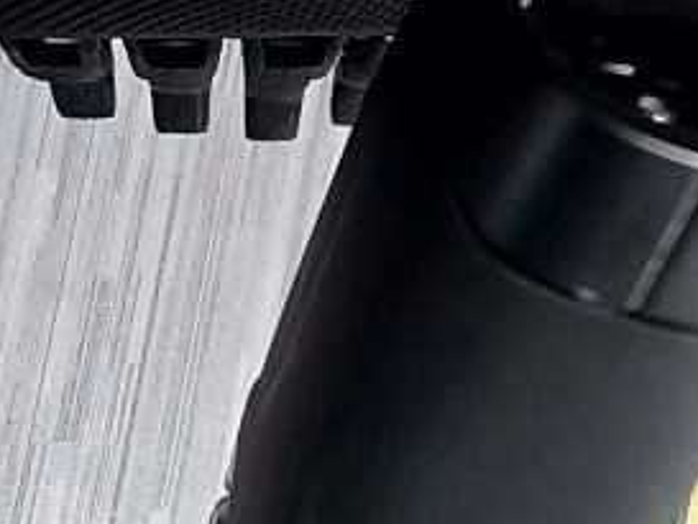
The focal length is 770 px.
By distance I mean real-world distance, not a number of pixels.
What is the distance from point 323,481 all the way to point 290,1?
0.167 ft

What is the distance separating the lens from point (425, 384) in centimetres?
6.7

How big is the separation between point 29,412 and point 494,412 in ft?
2.72

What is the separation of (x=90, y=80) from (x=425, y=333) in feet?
0.43

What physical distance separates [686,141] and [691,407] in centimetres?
2.3

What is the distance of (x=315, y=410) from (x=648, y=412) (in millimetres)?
28

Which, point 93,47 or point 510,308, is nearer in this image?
point 510,308

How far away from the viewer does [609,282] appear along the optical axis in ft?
0.20

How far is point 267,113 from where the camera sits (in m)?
0.19

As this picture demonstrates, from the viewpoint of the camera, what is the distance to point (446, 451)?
0.07m

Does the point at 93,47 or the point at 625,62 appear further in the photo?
the point at 93,47

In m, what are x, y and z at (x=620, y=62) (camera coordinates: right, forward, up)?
(0.019, 0.057, 0.014)

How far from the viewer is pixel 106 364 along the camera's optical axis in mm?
883

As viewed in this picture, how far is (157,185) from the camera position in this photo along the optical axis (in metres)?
0.92

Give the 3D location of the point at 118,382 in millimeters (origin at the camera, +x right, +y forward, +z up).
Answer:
(-272, 903, -145)

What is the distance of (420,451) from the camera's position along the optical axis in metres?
0.07

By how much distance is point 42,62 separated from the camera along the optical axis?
144 millimetres

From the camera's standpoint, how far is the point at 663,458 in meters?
0.07

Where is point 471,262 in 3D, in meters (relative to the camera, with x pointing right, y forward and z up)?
(0.009, 0.061, 0.000)

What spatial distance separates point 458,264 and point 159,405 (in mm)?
960

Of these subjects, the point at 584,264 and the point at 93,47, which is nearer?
the point at 584,264
